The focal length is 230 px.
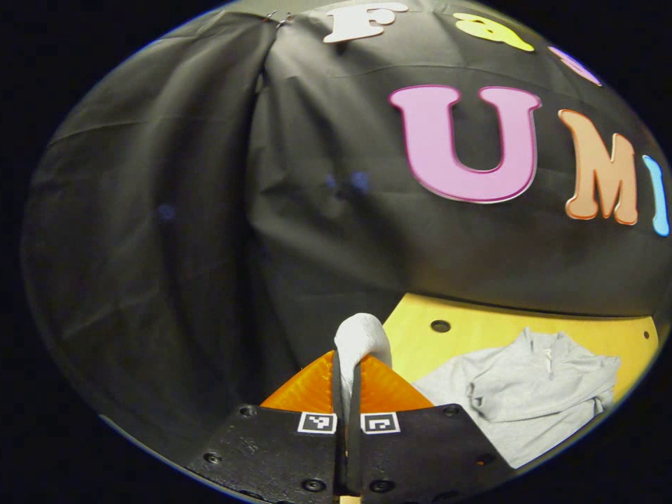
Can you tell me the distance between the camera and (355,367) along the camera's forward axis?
0.369ft

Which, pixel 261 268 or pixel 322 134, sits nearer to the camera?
pixel 322 134

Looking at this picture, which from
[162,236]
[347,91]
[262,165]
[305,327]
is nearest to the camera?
[162,236]

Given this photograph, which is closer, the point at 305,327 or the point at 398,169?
the point at 398,169

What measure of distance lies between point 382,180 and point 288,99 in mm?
368

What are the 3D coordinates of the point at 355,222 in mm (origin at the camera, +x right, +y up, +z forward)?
(49, 88, 573)

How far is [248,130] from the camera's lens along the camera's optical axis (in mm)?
484

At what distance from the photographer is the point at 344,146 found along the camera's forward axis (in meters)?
0.490

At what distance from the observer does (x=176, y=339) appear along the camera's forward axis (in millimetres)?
357

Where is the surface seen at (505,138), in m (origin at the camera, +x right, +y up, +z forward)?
(0.348, 0.275, 0.307)

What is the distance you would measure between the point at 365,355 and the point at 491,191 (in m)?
0.467

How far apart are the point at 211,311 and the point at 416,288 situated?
21.70 inches

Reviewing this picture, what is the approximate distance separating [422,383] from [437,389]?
3.4 centimetres

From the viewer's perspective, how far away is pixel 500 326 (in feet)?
1.397

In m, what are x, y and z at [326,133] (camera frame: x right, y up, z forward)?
(-0.028, 0.336, 0.487)

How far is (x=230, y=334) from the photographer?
1.694 feet

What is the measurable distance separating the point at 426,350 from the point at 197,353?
532mm

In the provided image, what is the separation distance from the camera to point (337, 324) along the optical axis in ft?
2.325

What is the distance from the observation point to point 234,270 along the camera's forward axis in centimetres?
53.4

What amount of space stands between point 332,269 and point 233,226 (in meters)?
0.303

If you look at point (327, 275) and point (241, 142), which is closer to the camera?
point (241, 142)

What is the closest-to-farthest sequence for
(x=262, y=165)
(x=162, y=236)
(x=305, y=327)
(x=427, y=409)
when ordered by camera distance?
(x=427, y=409) → (x=162, y=236) → (x=262, y=165) → (x=305, y=327)

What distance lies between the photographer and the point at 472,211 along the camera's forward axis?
43.1 cm
